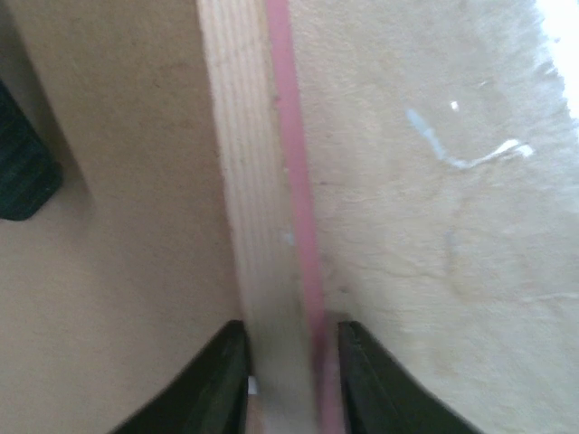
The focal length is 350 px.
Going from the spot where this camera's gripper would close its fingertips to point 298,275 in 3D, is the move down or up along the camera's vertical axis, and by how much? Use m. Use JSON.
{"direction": "up", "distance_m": 0.020}

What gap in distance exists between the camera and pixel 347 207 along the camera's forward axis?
0.091 m

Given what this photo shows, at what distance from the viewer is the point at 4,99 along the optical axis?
76 mm

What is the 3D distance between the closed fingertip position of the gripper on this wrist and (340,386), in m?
0.019

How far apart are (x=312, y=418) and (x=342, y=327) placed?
0.023m

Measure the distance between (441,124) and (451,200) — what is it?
18 millimetres

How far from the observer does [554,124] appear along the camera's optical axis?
0.250ft

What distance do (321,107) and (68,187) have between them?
84 mm

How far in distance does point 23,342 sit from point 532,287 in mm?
169

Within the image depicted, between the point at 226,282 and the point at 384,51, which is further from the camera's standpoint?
the point at 226,282

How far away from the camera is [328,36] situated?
8.5 centimetres

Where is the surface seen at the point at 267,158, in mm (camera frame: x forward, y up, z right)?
(81, 14, -5)

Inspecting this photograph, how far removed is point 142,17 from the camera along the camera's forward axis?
9.5 centimetres

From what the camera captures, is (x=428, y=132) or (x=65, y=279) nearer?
(x=428, y=132)

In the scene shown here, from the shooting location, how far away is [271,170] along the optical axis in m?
0.081

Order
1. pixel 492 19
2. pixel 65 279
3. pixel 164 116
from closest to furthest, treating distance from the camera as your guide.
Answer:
pixel 492 19 < pixel 164 116 < pixel 65 279

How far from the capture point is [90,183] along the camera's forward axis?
0.109 metres

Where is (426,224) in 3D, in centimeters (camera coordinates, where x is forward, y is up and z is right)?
(8.7, -0.2, 3.3)

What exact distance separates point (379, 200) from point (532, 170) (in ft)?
0.113

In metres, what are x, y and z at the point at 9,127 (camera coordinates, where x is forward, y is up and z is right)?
(0.077, 0.020, -0.062)

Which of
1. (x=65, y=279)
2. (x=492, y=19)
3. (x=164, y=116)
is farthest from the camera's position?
(x=65, y=279)

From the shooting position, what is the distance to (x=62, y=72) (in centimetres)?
10.4

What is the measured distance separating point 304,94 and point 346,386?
0.242 ft

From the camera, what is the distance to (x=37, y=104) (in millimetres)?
108

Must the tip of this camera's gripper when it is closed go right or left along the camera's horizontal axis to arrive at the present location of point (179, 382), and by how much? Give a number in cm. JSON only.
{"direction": "left", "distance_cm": 2.1}

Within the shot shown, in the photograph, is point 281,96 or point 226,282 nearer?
point 281,96

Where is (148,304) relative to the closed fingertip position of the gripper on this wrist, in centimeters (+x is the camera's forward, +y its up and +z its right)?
(1.7, 0.6, -4.6)
